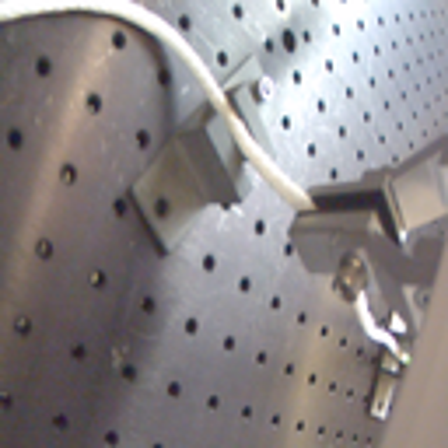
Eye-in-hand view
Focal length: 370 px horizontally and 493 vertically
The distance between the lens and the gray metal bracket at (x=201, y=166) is 16.0 centimetres.
